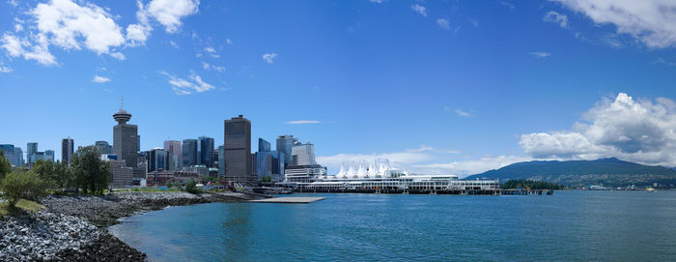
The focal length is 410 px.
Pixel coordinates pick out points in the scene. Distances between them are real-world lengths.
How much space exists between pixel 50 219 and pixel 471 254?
3828 centimetres

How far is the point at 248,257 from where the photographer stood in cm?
3538

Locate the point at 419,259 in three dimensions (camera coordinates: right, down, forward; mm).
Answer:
(7048, 11093, 35094)

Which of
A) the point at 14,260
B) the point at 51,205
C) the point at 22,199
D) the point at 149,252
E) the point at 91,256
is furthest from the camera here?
the point at 51,205

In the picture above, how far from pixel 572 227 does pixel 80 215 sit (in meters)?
66.5

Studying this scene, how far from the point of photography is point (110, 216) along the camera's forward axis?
6153cm

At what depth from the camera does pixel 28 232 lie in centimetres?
3064

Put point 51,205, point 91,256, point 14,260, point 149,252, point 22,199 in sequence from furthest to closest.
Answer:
point 51,205, point 22,199, point 149,252, point 91,256, point 14,260

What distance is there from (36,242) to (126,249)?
21.4 ft

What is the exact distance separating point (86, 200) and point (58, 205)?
14.8 metres

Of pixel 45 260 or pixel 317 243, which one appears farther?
pixel 317 243

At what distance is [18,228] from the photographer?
30.3 meters

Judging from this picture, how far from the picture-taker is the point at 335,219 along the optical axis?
226 feet

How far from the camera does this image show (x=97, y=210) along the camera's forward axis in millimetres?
64562

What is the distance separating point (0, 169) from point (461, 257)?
64.3 m

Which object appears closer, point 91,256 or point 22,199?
point 91,256

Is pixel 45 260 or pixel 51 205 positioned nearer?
pixel 45 260

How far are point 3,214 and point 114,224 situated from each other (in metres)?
22.6

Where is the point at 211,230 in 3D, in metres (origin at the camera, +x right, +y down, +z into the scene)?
(-16.22, 12.80, 52.28)

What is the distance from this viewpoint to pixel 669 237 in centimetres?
4703

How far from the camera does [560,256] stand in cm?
3616

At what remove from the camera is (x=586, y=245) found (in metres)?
42.0

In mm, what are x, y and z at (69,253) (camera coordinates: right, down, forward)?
(-19320, 8810, 29188)
